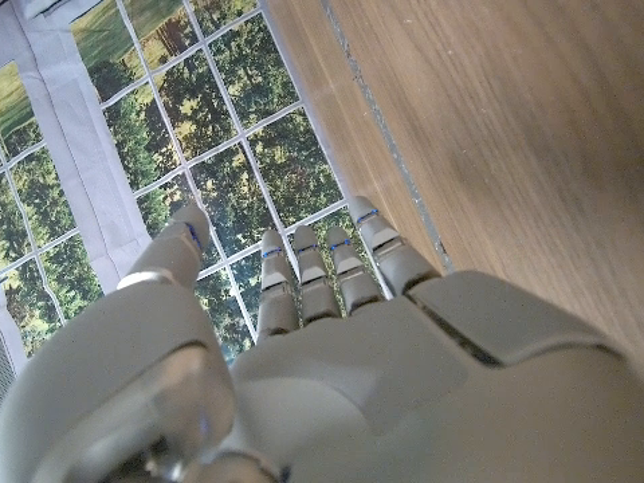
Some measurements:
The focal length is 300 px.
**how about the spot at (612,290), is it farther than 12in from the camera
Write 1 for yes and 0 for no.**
0

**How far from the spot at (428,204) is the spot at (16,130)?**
around 88.2cm

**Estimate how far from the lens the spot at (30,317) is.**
around 60.1cm

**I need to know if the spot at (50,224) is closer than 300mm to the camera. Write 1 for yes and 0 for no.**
0

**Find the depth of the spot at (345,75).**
around 34.5cm

